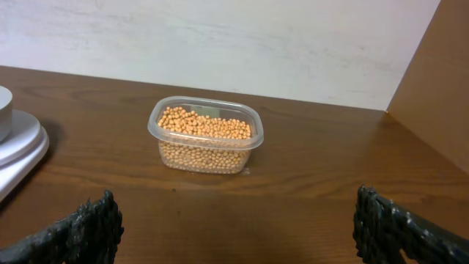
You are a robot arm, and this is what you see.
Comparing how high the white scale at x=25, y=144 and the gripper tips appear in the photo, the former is higher.
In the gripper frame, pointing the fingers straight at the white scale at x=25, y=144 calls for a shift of 25.6 centimeters to the left and 6.4 centimeters down.
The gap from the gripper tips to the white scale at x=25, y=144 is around 32.1 centimeters.
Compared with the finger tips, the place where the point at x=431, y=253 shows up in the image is lower.
